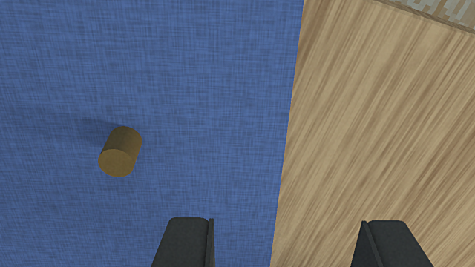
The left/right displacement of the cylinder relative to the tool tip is 9.6 centimetres left.
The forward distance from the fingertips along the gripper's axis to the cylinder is 15.5 centimetres.
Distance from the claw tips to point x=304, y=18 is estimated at 19.0 centimetres.
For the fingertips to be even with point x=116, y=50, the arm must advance 18.4 centimetres.
